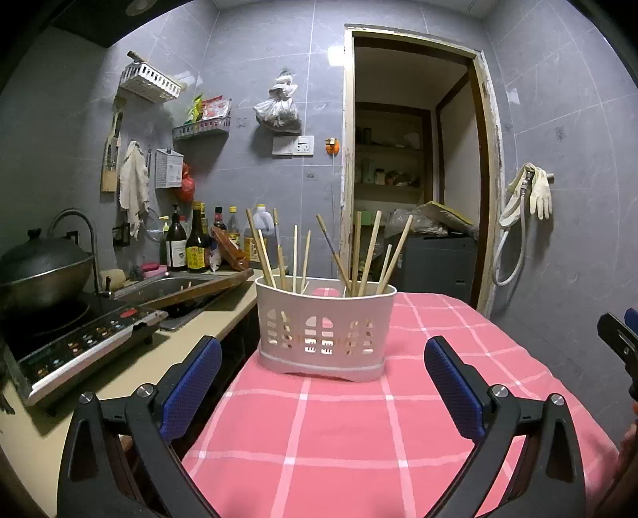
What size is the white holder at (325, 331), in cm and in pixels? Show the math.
Physical size ≈ 17.5 cm
Edges: (259, 319), (387, 335)
Size in pixels = √((387 − 259)² + (335 − 319)²) = 129 px
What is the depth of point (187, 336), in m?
0.389
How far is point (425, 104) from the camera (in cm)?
181.6
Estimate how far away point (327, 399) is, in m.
0.273
